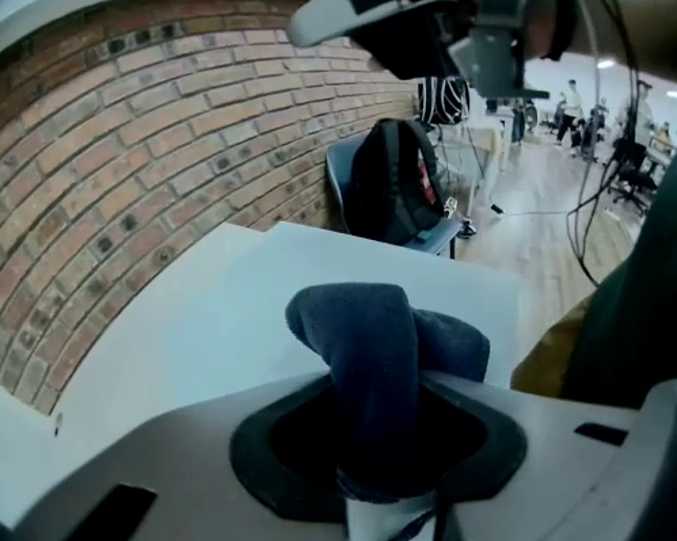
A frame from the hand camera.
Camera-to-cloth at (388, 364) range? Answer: 82 millimetres
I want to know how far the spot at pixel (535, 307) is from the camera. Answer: 833 millimetres
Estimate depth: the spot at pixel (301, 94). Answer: 616 millimetres
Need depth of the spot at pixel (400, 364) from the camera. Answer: 82 millimetres
